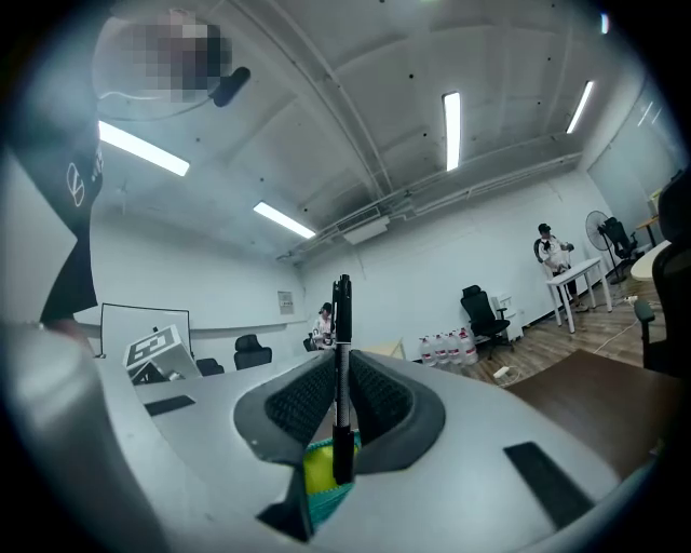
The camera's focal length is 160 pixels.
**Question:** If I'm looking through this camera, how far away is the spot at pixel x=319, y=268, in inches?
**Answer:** ~168.4 in

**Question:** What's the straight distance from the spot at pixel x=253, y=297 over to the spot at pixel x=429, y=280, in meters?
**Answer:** ~3.530 m

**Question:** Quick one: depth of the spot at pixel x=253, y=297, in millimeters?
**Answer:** ~3001 mm

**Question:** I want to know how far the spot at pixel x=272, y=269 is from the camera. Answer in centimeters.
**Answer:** ~371.9 cm

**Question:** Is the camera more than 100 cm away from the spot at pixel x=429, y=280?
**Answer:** Yes

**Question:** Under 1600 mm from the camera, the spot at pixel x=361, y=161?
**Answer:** No

